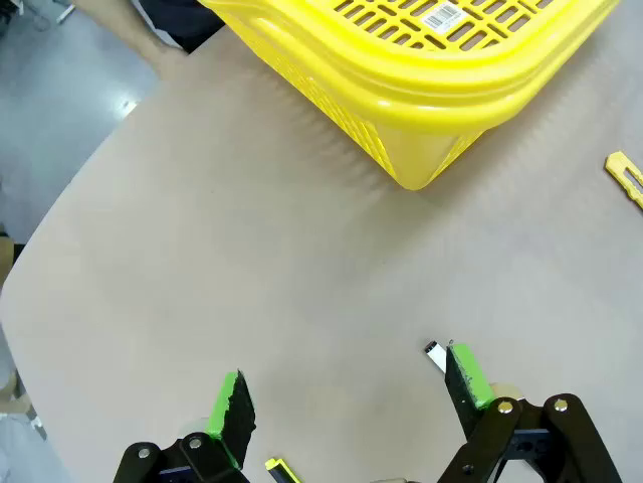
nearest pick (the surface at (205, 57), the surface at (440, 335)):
the surface at (440, 335)
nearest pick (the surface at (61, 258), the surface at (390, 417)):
the surface at (390, 417)
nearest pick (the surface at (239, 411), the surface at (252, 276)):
the surface at (239, 411)
